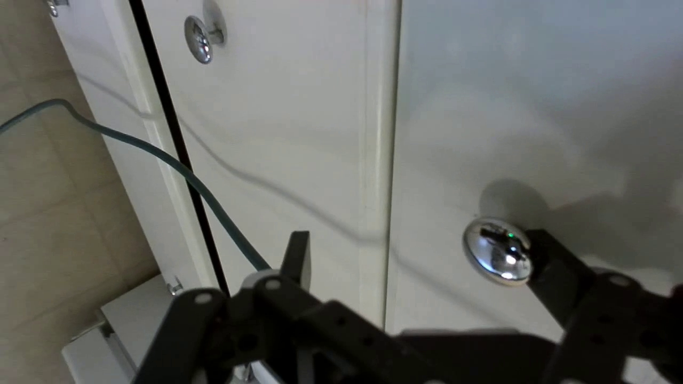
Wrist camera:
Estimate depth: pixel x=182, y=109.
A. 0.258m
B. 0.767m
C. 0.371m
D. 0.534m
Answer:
C
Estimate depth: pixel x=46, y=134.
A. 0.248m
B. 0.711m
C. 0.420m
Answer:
B
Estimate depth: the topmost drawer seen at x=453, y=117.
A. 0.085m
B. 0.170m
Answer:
B
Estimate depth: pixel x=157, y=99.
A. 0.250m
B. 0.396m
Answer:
B
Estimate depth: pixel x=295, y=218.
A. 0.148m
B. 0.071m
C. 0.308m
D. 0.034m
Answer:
C
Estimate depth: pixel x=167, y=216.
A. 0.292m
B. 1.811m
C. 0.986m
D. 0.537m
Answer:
D
